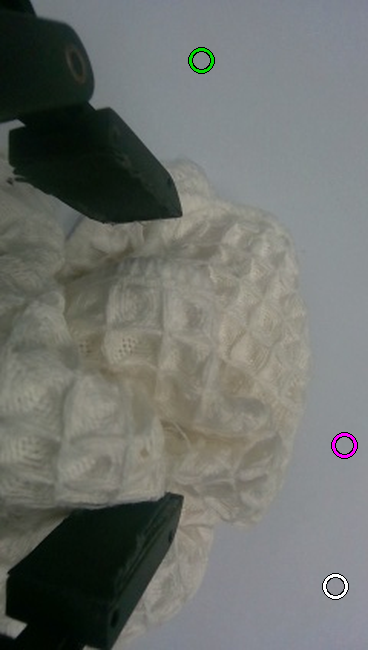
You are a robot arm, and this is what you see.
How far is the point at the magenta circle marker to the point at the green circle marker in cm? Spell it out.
Twenty-one centimetres.

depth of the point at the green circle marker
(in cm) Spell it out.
Fourteen centimetres.

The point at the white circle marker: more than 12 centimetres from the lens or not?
Yes.

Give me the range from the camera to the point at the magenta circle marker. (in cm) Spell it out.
Twenty centimetres.

